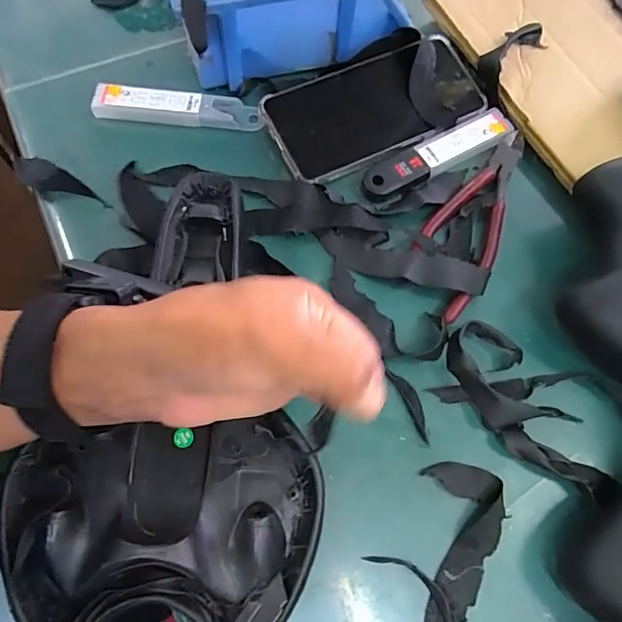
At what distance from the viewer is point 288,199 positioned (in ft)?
1.13

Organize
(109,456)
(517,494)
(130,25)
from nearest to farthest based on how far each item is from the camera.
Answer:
(109,456)
(517,494)
(130,25)

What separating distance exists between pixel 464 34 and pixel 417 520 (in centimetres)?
36.5

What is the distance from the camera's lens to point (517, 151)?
0.37 metres

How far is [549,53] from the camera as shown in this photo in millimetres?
396

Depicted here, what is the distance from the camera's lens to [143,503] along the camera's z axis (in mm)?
246

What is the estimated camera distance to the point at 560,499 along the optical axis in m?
0.28

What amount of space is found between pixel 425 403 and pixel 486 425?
0.123 feet

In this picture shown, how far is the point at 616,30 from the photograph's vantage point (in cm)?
40.6

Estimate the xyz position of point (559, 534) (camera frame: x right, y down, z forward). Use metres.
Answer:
(0.141, 0.127, 0.273)

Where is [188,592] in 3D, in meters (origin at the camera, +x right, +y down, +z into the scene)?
(-0.058, 0.132, 0.227)

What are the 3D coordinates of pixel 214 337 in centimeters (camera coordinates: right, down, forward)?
(-3.6, 1.0, 17.9)

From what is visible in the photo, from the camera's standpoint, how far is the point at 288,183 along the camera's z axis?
1.147 ft

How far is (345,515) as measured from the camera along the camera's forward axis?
27.6 centimetres

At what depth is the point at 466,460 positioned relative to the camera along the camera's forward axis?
11.30 inches

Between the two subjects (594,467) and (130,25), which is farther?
(130,25)

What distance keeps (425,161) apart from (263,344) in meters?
0.24

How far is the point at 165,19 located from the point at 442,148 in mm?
261

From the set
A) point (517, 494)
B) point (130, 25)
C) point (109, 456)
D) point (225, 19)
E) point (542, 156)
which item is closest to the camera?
point (109, 456)

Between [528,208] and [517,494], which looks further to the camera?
[528,208]

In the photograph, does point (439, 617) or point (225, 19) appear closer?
point (439, 617)

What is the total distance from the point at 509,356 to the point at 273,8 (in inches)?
11.25

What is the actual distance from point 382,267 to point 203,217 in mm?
121
